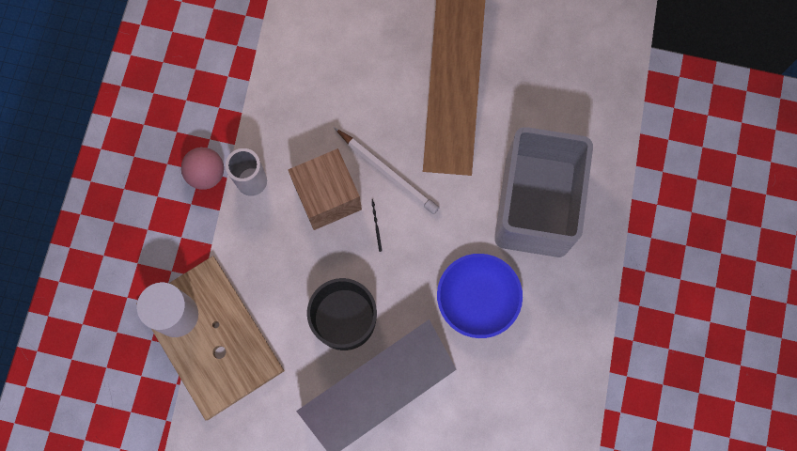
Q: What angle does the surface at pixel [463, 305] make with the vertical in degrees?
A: 89°.
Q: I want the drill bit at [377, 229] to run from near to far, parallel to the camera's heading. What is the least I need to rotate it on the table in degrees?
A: 9°.
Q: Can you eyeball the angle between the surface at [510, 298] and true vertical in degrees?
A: 44°.
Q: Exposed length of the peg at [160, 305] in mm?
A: 58 millimeters.
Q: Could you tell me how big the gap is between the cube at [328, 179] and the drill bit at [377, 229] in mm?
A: 10 millimeters.
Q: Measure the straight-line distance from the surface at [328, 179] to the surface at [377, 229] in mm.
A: 73 millimeters.
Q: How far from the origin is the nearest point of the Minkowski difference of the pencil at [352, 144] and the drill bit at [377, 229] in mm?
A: 25 millimeters.
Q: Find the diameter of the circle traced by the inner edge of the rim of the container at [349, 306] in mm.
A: 56 millimeters.
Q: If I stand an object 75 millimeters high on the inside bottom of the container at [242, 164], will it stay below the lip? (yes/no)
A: No.
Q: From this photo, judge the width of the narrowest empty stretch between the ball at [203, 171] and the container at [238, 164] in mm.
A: 9 millimeters.
